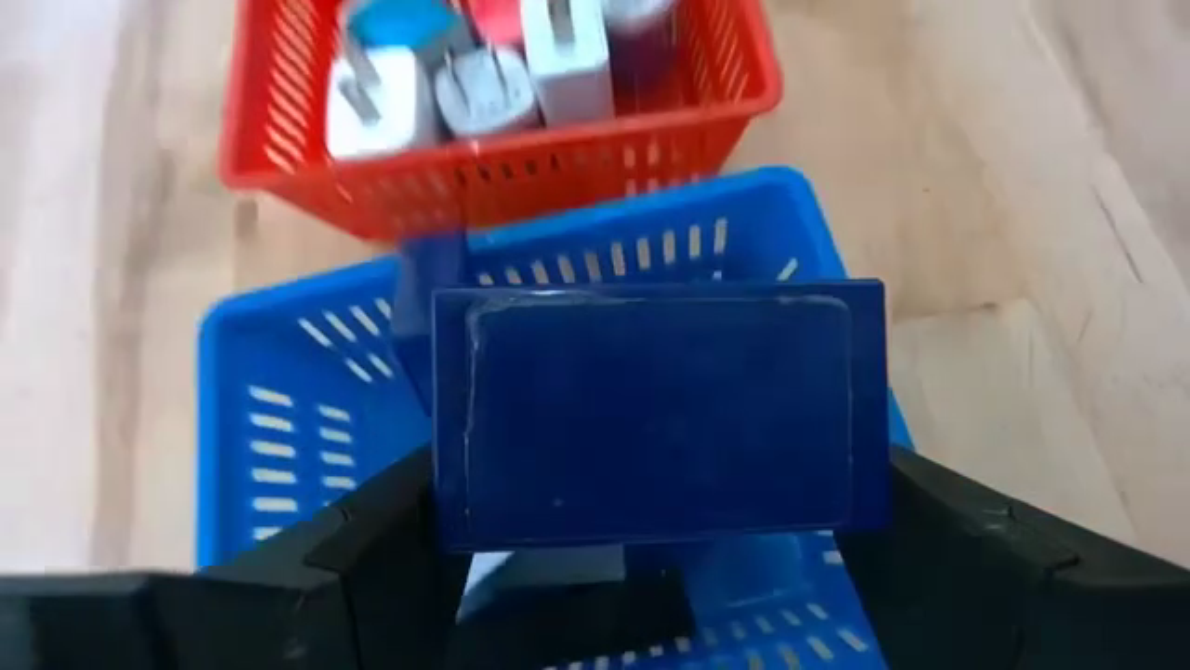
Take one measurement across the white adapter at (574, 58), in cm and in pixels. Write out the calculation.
True size: about 2.3 cm
Edge pixels: (528, 64), (608, 55)
Apparent size = sqrt((608 - 528)^2 + (64 - 55)^2) = 81 px
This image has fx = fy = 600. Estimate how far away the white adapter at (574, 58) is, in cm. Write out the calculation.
Depth = focal length * true size / apparent size = 600 * 2.3 / 81 = 17.0 cm
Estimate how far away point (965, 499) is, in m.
0.075
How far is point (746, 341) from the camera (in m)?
0.076
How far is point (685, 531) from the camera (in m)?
0.077
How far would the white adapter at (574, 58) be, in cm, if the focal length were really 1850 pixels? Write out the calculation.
Depth = focal length * true size / apparent size = 1850 * 2.3 / 81 = 52.5 cm
